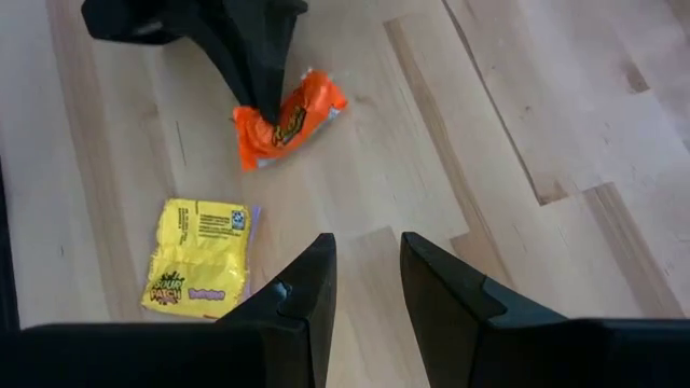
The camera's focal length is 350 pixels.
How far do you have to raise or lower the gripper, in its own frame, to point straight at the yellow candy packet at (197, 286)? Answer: For the arm to point straight at the yellow candy packet at (197, 286), its up/down shift in the gripper's frame is 0.08 m down.
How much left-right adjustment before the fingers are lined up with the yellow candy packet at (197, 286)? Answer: Compared with the fingertips, the yellow candy packet at (197, 286) sits off to the side by 0.10 m left.
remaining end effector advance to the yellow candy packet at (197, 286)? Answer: The along-axis distance from the fingertips to the yellow candy packet at (197, 286) works out to 0.09 m.
